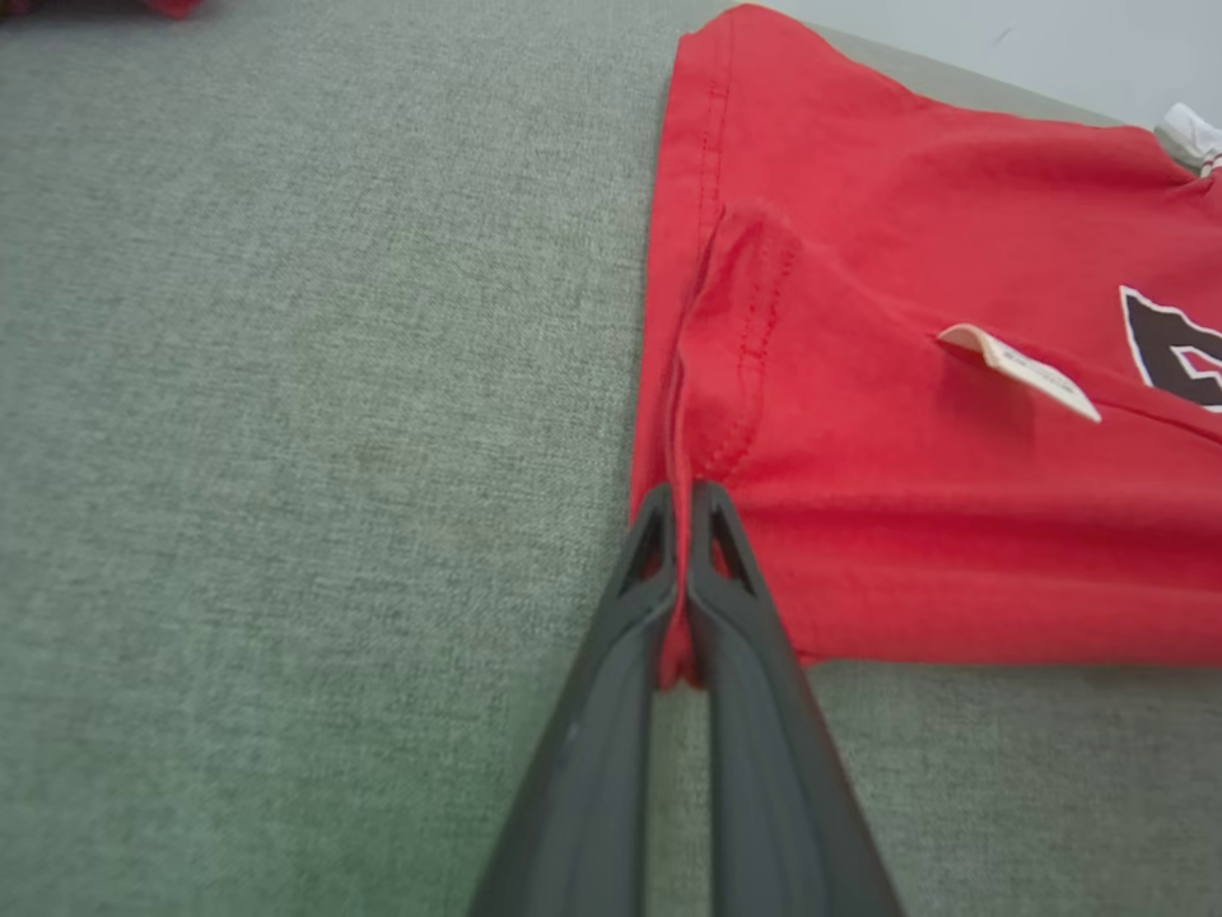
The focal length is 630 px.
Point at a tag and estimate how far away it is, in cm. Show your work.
Pixel: (1018, 371)
Endpoints: (948, 328), (1094, 406)
Apparent size = sqrt((1094 - 948)**2 + (406 - 328)**2) = 166 px
Real size ~ 3.6 cm
Distance = focal length * real size / apparent size = 630 * 3.6 / 166 = 13.7 cm
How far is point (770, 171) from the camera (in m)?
0.173
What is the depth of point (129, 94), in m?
0.154
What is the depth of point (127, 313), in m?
0.119
